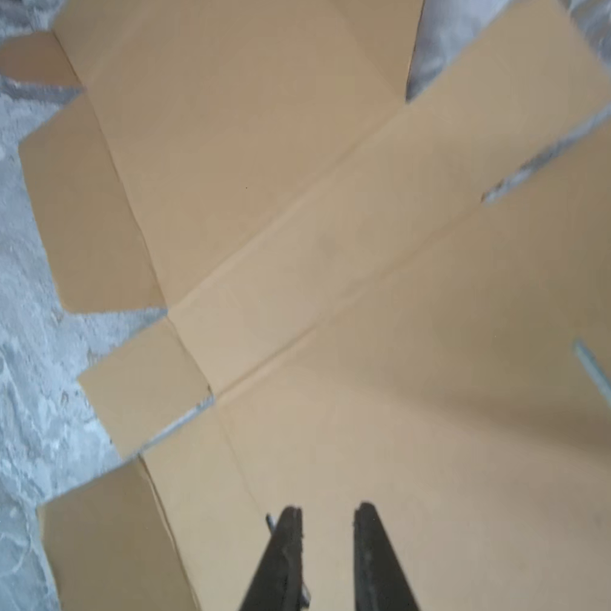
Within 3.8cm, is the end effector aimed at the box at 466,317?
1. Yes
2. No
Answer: 2. No
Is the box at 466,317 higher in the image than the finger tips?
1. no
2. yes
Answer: 2. yes
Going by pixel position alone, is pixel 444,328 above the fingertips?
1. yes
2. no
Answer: 1. yes
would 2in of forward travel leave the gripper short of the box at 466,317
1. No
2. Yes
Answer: 2. Yes
